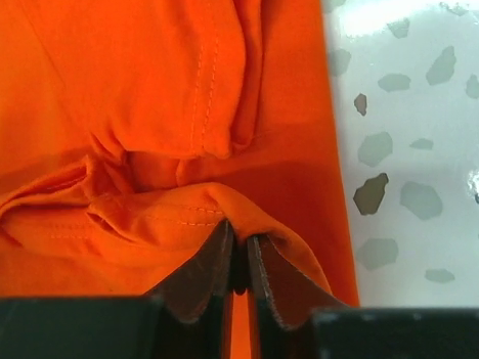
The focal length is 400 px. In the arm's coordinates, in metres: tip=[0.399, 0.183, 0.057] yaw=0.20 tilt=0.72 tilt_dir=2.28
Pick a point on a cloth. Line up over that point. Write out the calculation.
Cloth: at (138, 77)
Spot straight below the gripper: (272, 203)
Offset right in the image ≈ -0.062 m
Offset up in the image ≈ 0.055 m
Image right, in the arm's axes = (cos(yaw), sin(yaw)) = (cos(0.20), sin(0.20)) = (0.980, 0.199)
Image up, in the arm's axes = (-sin(yaw), cos(yaw)) = (-0.199, 0.980)
Move = offset right × image right + offset up × image up = -0.062 × (0.980, 0.199) + 0.055 × (-0.199, 0.980) = (-0.072, 0.042) m
Target = tip + move = (0.399, 0.183) + (-0.072, 0.042) = (0.327, 0.225) m
Distance to move = √((-0.072)² + 0.042²) = 0.083 m
Lined up to begin with (within 0.02 m)? 0.083 ≥ 0.02, so no
